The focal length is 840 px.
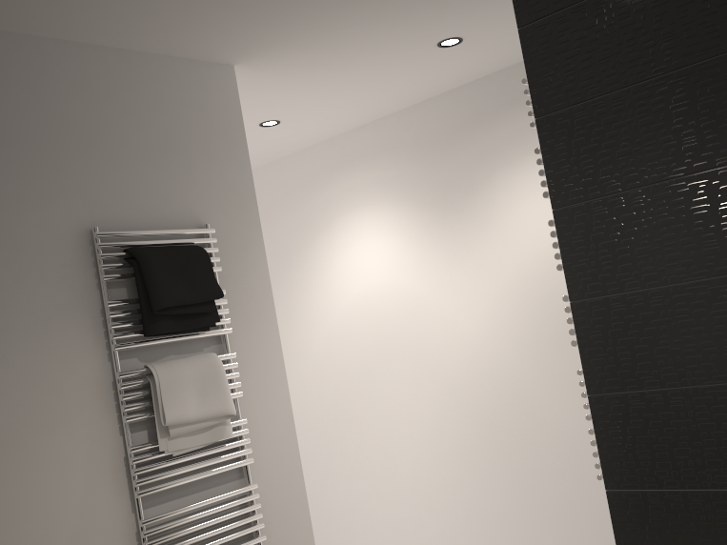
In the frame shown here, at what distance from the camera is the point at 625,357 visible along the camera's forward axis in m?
2.40

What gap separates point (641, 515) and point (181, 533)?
55.7 inches

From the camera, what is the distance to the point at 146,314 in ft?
8.86

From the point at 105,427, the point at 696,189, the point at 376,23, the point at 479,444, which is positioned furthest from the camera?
the point at 479,444

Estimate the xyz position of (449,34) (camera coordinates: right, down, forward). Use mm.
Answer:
(341, -946, 3371)

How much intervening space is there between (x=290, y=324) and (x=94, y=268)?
2.44m

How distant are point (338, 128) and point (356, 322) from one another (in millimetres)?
1072

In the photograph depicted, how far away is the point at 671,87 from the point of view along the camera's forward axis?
227 centimetres

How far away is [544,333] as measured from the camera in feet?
12.9

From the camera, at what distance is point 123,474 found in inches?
104

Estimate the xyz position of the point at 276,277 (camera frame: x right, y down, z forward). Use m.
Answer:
(-0.53, 0.03, 5.13)

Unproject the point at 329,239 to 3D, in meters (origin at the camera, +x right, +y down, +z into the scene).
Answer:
(-0.20, -0.19, 4.81)

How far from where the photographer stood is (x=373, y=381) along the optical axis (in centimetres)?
465

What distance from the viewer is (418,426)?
4.46 meters

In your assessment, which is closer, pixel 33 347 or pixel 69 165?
pixel 33 347

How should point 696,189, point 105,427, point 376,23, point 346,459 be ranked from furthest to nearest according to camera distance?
point 346,459
point 376,23
point 105,427
point 696,189

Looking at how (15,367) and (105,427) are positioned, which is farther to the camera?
(105,427)

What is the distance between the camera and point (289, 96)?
12.5ft

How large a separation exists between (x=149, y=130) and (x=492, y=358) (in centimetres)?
203

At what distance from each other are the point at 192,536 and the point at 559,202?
1.60 meters

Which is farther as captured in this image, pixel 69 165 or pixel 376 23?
pixel 376 23

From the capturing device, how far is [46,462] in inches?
96.9

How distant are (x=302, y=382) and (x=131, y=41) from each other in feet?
8.66
